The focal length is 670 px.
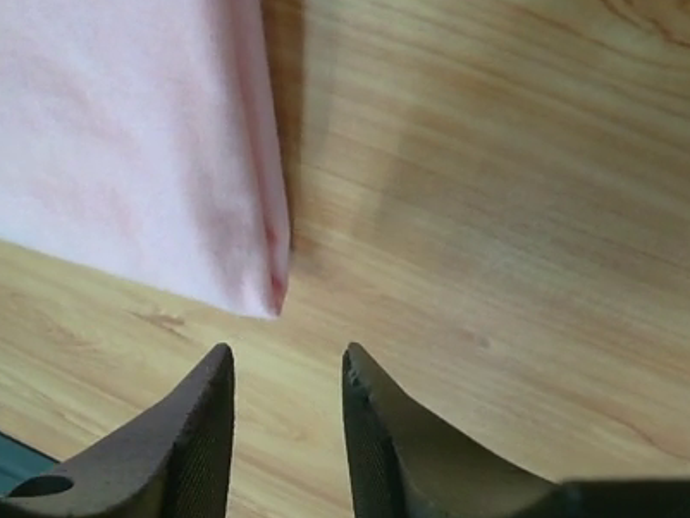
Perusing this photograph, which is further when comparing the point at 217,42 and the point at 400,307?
the point at 400,307

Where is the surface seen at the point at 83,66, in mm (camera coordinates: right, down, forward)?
(-54, -40, 135)

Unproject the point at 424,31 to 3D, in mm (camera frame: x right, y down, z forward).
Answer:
(14, -42, 125)

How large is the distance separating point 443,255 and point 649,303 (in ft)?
0.15

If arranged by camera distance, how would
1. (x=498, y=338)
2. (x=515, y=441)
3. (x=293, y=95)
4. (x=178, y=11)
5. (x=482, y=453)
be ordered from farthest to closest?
(x=515, y=441), (x=498, y=338), (x=293, y=95), (x=178, y=11), (x=482, y=453)

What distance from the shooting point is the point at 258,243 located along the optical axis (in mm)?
163

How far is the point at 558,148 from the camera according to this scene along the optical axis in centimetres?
13.3

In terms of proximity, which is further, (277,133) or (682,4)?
(277,133)

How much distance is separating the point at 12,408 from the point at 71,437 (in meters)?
0.04

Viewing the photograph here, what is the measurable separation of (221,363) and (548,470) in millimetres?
127

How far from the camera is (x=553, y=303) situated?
0.530 feet

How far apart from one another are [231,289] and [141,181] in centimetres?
3.7

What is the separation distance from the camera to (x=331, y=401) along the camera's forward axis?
229 millimetres

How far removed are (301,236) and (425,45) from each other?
0.07m

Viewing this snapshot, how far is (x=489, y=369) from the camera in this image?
186mm

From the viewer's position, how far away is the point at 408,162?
0.483 ft

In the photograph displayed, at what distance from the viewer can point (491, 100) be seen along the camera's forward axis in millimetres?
130

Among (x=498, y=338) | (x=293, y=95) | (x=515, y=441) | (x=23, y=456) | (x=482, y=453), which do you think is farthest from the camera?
(x=23, y=456)

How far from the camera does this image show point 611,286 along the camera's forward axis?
151 mm

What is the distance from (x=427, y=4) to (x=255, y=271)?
0.08 m

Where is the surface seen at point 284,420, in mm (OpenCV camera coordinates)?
(-23, 61, 250)

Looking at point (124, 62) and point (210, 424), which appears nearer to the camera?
point (210, 424)

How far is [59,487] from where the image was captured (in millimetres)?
70
